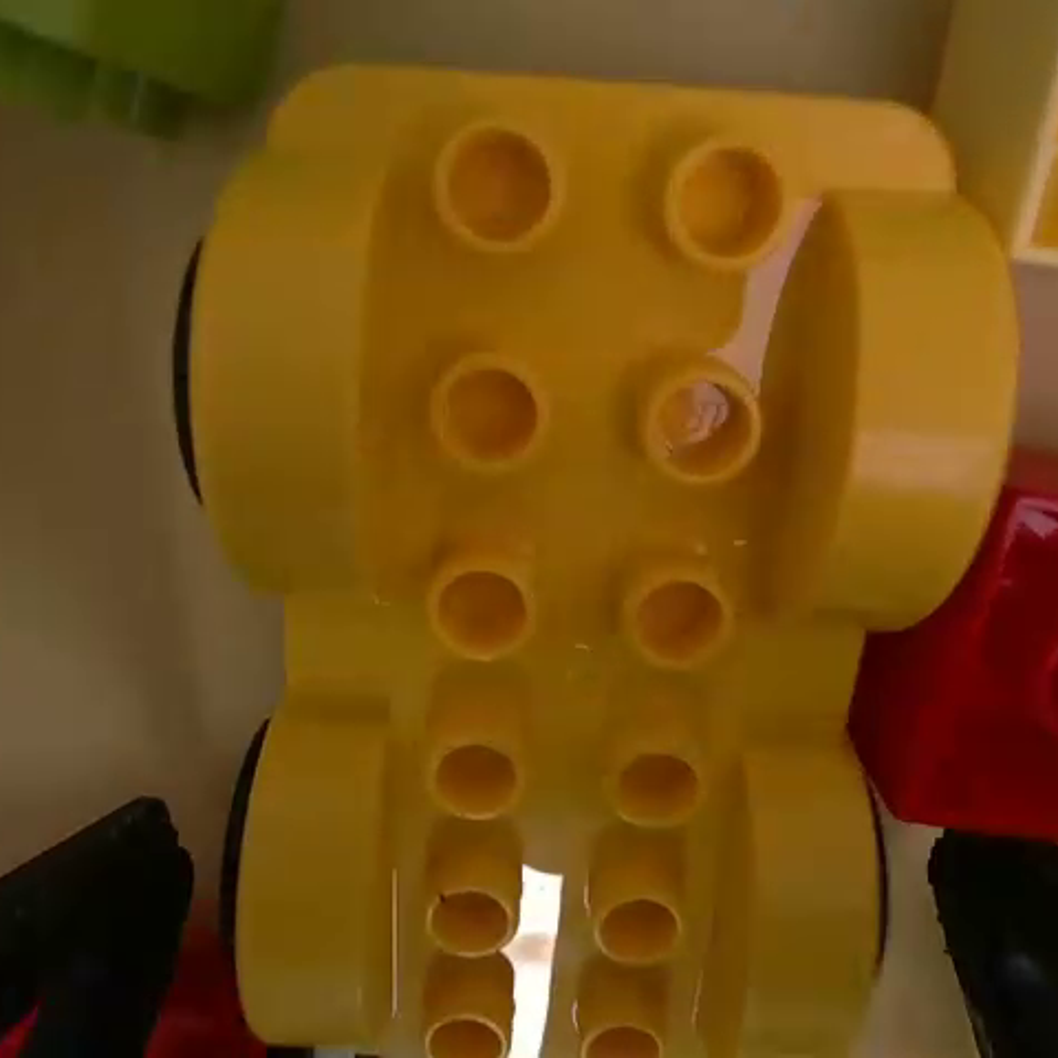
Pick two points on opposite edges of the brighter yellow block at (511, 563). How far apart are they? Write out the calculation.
Physical size ≈ 5.5 cm
Opposite edges: (239, 563), (966, 563)
Apparent size = 966 - 239 = 727 px
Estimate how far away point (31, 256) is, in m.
0.085
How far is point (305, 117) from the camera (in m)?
0.063
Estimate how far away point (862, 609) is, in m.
0.068
